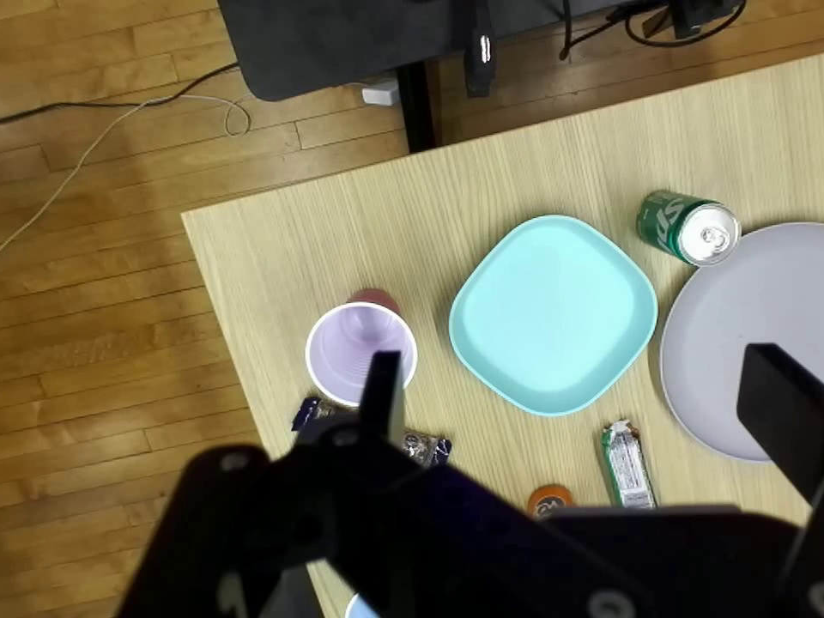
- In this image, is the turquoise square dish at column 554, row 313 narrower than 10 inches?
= Yes
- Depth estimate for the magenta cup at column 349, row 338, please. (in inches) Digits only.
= 25.1
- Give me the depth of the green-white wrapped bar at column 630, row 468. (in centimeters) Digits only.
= 67.4
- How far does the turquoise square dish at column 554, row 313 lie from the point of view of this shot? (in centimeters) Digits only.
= 65.1
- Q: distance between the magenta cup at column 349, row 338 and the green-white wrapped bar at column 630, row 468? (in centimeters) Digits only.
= 32.9
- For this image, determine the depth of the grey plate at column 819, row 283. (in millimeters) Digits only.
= 651
